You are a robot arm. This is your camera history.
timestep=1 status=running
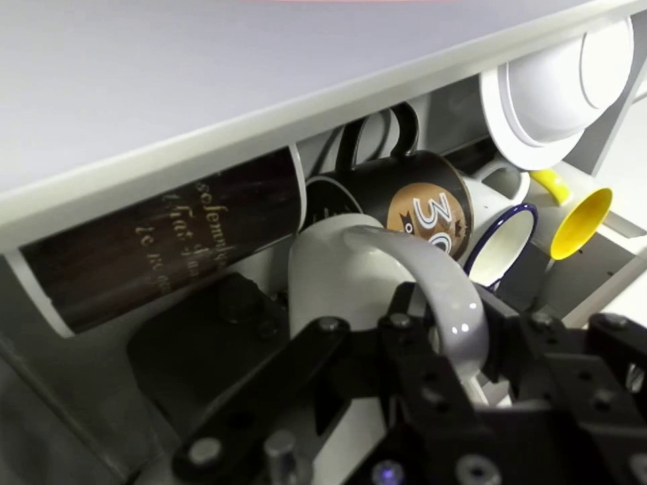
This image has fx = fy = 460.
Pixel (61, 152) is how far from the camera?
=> 9.3 centimetres
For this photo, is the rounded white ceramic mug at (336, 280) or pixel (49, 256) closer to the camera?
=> Pixel (49, 256)
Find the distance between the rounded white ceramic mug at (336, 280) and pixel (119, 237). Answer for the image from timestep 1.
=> 8.1 centimetres
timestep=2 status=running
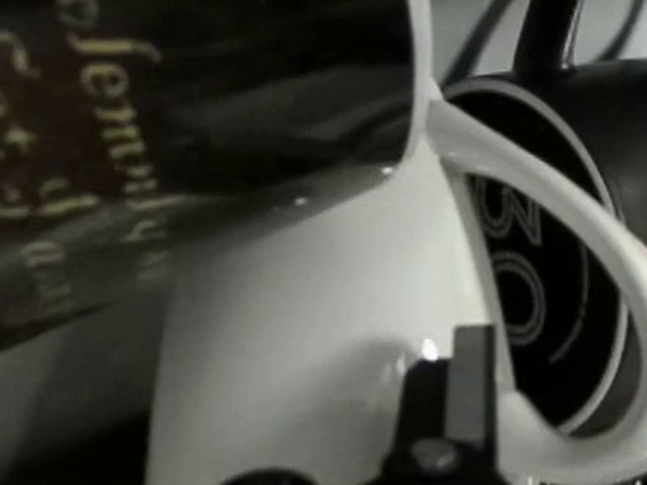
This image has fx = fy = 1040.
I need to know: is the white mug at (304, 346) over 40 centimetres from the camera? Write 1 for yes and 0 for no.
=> 0
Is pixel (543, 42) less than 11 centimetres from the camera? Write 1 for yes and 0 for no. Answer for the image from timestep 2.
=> 0
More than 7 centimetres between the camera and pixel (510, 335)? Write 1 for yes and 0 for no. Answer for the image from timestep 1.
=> 1
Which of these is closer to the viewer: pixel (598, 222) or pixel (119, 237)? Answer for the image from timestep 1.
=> Pixel (119, 237)
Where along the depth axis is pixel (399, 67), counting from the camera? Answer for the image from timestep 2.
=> 13.7 centimetres
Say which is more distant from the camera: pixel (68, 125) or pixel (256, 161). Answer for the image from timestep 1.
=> Pixel (256, 161)
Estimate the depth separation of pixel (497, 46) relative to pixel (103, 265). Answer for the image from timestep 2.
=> 13.5 centimetres
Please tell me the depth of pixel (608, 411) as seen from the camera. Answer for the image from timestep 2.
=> 21.6 centimetres
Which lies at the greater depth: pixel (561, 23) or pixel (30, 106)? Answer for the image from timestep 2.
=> Pixel (561, 23)
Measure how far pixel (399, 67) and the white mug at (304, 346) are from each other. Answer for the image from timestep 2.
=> 5.4 centimetres
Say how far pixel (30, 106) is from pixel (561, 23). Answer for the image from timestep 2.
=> 14.7 centimetres
